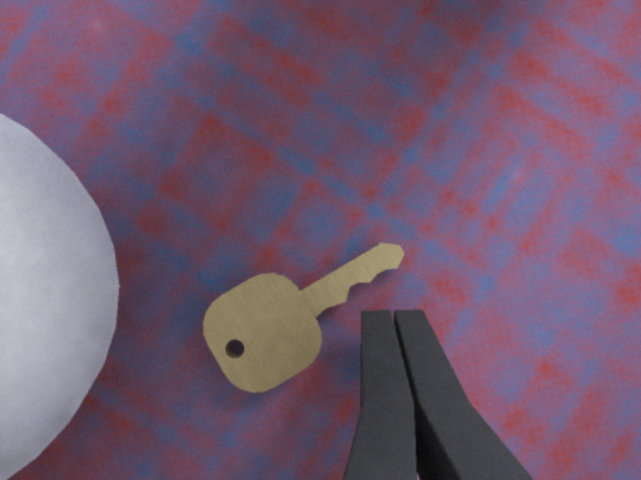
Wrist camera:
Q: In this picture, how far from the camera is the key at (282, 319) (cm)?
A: about 10.3 cm
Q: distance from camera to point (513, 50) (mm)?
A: about 111 mm
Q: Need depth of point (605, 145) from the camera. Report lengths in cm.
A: about 11.1 cm
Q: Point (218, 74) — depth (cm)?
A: about 10.9 cm
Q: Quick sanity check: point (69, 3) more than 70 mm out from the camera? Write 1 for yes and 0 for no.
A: 1
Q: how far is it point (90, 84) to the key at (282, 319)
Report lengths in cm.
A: about 6.7 cm
